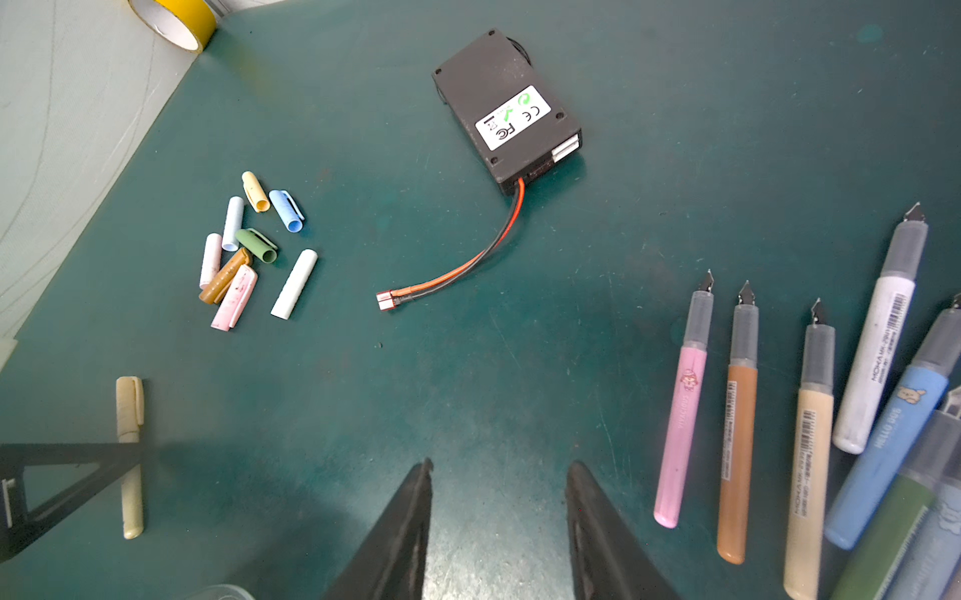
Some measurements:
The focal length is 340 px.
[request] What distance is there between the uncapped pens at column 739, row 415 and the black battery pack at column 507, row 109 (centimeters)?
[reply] 23.2
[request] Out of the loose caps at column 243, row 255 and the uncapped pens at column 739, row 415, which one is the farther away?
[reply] loose caps
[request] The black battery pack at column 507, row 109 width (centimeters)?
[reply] 6.7
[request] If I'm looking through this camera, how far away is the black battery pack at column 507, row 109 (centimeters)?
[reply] 25.4
